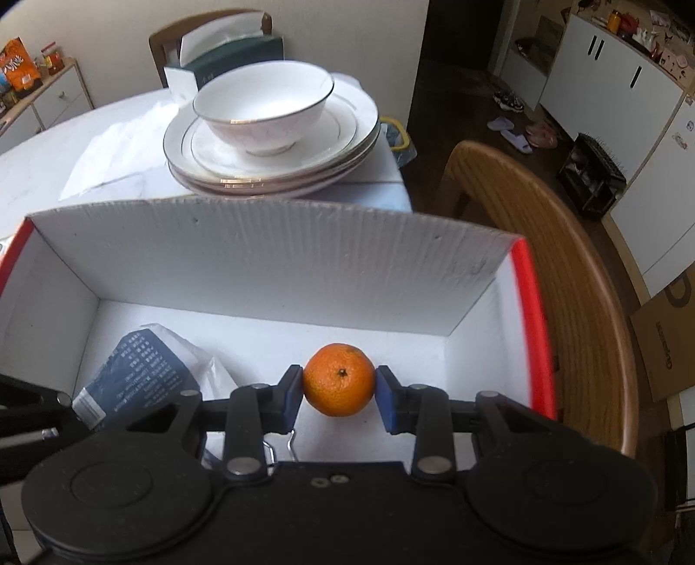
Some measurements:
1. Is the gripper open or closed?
The gripper is closed around a round orange fruit.
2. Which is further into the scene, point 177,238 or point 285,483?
point 177,238
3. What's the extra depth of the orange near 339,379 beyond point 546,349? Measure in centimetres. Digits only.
3.4
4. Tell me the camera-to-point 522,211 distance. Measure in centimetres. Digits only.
28.2
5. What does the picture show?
A black two-fingered gripper holds an orange fruit over an open white box, with stacked dishes on a table and a wooden chair behind it.
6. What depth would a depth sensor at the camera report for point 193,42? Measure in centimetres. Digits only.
27.3
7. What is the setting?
It is a room in a home, with a table, wooden chairs and white cabinets.
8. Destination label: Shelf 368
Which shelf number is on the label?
Shelf 368
